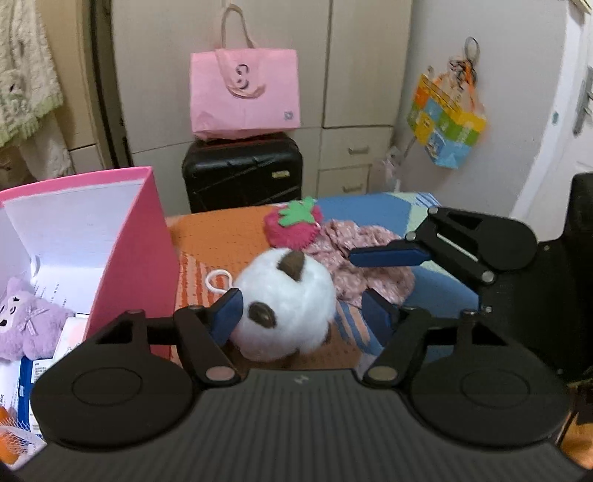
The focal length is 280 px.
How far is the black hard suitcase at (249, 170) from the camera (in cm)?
80.0
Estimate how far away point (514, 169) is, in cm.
55.9
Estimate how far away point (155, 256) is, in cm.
18.2
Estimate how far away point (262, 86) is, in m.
0.703
